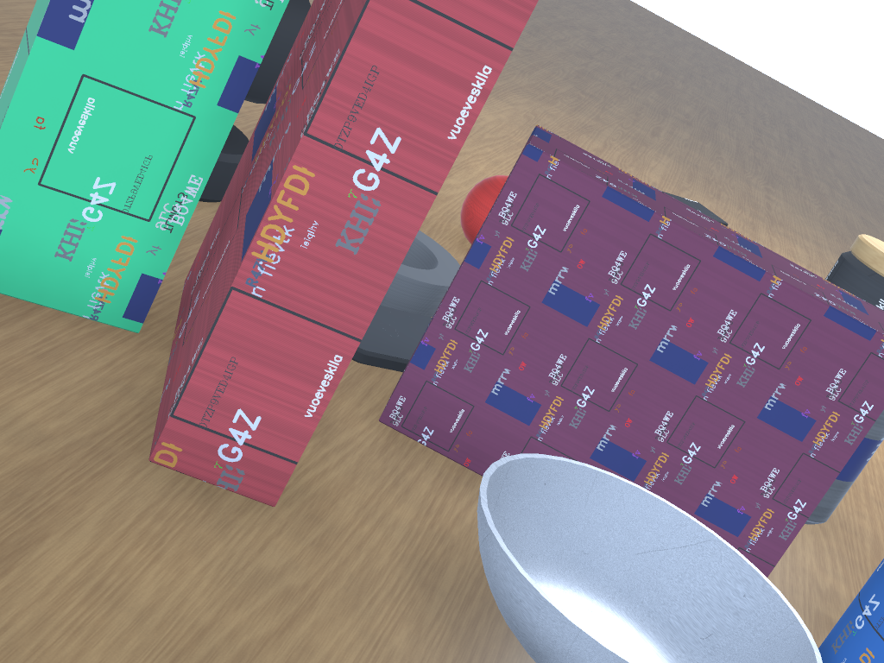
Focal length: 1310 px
Distance of the box located at <645, 352> from the lens?
A) 2.34 m
B) 1.23 m
C) 0.64 m
C

Is the spot at pixel <427, 299> more remote from the camera than the spot at pixel <73, 65>?
A) Yes
B) No
A

Distance of the spot at pixel <73, 65> relative to the box located at <645, 352>?
A) 0.30 m
B) 0.42 m
C) 0.60 m
D) 0.86 m
A

What's the as-the-crow-flies distance from the spot at pixel <427, 299> to the spot at pixel <230, 211>?
A) 0.23 m
B) 0.11 m
C) 0.05 m
A

I want to know how far the spot at pixel <505, 351> is from the camera.
A) 0.92 m
B) 0.65 m
B

